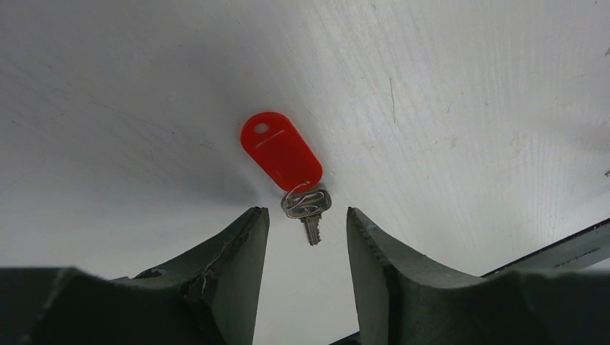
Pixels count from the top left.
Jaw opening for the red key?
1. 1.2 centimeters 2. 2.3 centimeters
2
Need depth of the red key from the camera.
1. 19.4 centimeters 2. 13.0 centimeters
2
